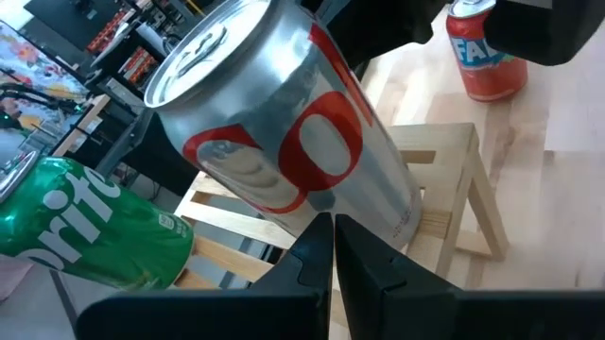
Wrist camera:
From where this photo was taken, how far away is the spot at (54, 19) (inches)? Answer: 91.4 inches
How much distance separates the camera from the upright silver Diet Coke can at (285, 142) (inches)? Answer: 3.5 inches
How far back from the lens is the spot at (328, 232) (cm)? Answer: 8.7 centimeters
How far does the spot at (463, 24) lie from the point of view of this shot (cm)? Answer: 30.0 centimeters
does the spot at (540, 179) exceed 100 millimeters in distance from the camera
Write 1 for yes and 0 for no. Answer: 1
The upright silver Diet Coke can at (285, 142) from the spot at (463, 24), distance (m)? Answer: 0.300 meters
